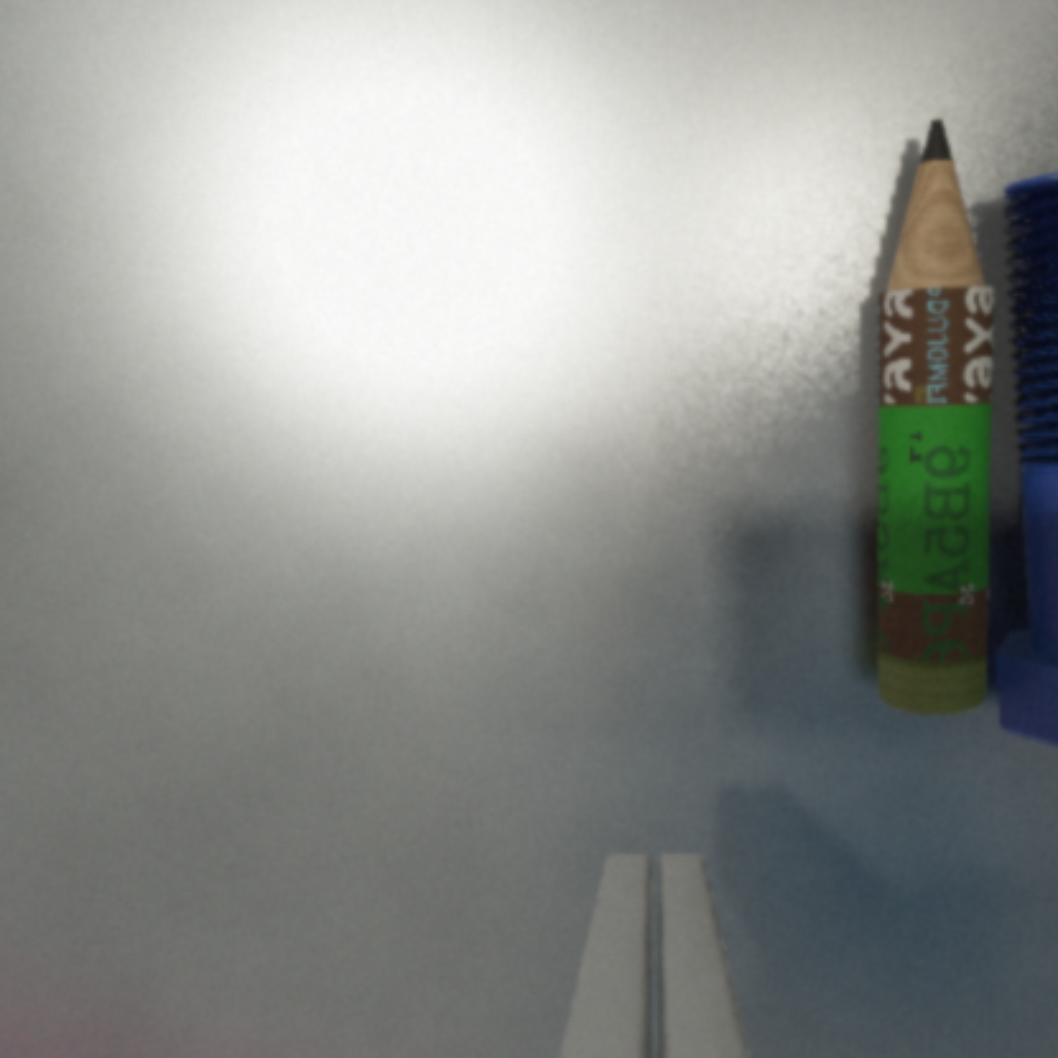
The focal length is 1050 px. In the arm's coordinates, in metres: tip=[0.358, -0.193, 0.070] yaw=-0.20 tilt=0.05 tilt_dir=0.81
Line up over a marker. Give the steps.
Marker: at (934, 452)
Where the gripper would land: (645, 725)
Offset right in the image: about 0.045 m
Offset up in the image: about 0.051 m
Image right, in the arm's axes = (cos(yaw), sin(yaw)) = (cos(-0.20), sin(-0.20)) = (0.980, -0.199)
Image up, in the arm's axes = (-sin(yaw), cos(yaw)) = (0.199, 0.980)
Move = offset right * image right + offset up * image up = 0.045 * (0.980, -0.199) + 0.051 * (0.199, 0.980) = (0.054, 0.041) m
New position = tip + move = (0.358, -0.193) + (0.054, 0.041) = (0.412, -0.152) m
Distance to move = sqrt(0.054^2 + 0.041^2) = 0.068 m
Lined up already (within 0.02 m)? 0.068 >= 0.02, so no
